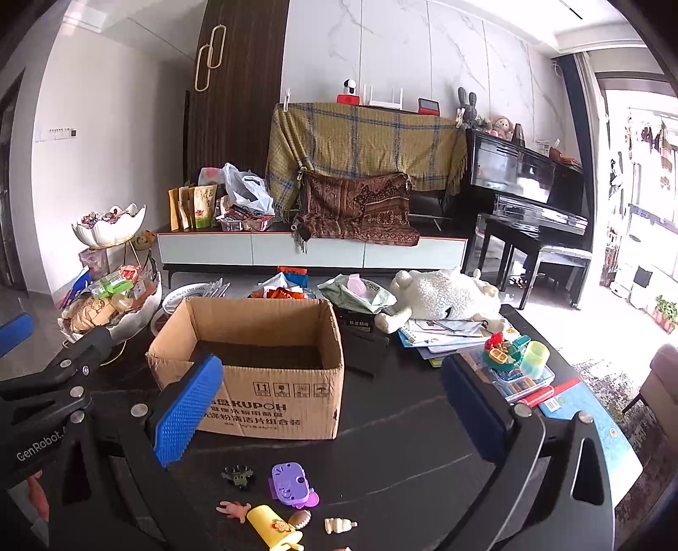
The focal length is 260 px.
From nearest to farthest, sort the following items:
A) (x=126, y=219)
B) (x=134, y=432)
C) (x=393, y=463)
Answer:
1. (x=134, y=432)
2. (x=393, y=463)
3. (x=126, y=219)

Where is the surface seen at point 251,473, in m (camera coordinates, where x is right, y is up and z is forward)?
(-0.100, -0.245, 0.244)

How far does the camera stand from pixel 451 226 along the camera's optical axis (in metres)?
1.632

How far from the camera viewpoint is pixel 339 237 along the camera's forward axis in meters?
1.447

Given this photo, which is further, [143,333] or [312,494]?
[143,333]

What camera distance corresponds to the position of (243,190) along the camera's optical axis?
145.9 cm

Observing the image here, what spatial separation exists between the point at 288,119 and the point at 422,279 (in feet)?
4.402

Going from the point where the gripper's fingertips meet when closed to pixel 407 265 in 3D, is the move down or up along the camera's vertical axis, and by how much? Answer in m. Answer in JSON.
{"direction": "up", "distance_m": 0.099}

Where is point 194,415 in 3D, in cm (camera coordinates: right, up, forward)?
(-5.3, -5.4, 8.0)

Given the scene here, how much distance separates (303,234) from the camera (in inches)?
56.58

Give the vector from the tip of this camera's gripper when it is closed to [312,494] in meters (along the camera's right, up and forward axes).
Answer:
(-0.025, -0.228, 0.104)

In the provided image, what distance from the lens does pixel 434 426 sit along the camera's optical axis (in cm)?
33.6

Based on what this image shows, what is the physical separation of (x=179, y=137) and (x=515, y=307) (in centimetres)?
446.7

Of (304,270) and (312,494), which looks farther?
(304,270)

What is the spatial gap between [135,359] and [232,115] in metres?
1.693

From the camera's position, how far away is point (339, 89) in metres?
1.436

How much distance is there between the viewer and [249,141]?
1557 millimetres

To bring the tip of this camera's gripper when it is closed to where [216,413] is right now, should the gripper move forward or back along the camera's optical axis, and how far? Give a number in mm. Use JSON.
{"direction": "forward", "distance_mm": 149}

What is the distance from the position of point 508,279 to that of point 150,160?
4.000m

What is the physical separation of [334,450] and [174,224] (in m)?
1.625

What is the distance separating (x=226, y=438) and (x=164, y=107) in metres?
3.851

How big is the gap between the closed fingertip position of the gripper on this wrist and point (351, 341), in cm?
37.3

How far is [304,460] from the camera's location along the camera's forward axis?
286 mm

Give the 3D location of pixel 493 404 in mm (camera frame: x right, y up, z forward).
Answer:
(55, -44, 68)

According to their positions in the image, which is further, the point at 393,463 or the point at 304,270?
the point at 304,270

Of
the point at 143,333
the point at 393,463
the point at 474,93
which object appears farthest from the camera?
the point at 474,93

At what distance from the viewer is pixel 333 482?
25.6 centimetres
